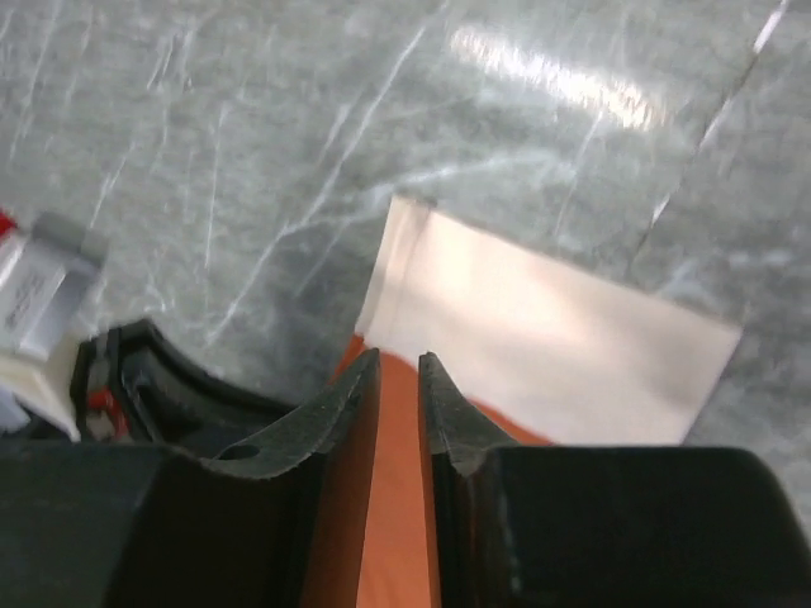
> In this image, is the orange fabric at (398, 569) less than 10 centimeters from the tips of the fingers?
no
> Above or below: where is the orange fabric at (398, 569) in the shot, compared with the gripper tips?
below
